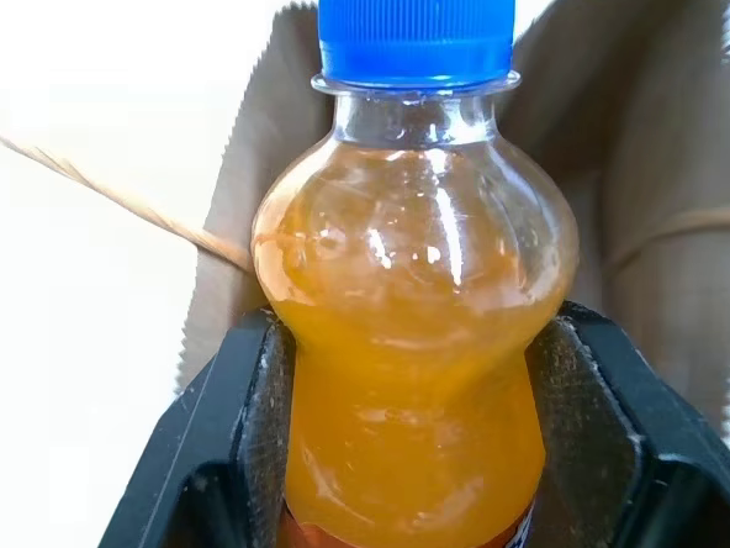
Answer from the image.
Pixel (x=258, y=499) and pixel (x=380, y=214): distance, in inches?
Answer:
approx 1.7 in
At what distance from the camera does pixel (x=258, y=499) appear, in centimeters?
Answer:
Approximately 6.7 cm.
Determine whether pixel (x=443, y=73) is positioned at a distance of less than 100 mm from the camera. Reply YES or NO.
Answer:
YES
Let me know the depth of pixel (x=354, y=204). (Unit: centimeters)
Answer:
I'd say 7.6 cm.
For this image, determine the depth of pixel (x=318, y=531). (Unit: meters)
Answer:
0.096 m, roughly.
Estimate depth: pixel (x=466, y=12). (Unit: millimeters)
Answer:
Its depth is about 62 mm.
